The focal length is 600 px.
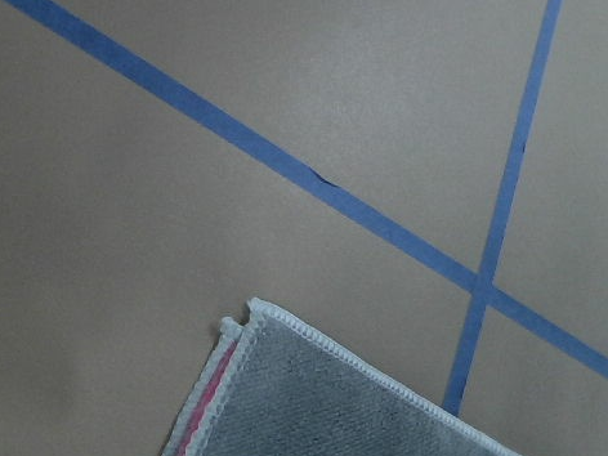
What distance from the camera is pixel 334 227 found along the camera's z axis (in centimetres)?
25.2

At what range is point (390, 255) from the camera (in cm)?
26.4

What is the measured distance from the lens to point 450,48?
11.88 inches

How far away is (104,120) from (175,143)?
27 millimetres

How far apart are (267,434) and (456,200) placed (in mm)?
141

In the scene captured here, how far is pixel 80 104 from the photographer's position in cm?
20.8

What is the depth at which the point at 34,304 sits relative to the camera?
0.192 metres

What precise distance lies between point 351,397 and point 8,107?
0.165 meters

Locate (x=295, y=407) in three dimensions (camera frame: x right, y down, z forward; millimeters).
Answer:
(-3, 67, 228)

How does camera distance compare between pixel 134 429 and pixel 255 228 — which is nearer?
pixel 134 429

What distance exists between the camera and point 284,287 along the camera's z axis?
0.236 meters

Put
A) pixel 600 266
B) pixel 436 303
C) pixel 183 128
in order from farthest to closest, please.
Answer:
1. pixel 600 266
2. pixel 436 303
3. pixel 183 128

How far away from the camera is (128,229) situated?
0.210 m

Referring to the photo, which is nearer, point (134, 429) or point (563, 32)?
point (134, 429)

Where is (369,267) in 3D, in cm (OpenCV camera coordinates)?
(2.8, 1.7, 25.7)

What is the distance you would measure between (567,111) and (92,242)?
0.269 metres

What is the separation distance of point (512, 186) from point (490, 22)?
0.294 feet

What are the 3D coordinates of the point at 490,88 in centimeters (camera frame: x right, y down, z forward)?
(9.6, -7.3, 31.1)

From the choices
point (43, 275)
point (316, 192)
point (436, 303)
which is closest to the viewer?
point (43, 275)

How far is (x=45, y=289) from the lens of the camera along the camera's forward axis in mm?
195

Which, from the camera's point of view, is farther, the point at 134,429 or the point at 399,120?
the point at 399,120

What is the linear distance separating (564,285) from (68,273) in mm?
243

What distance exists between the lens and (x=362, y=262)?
25.6cm
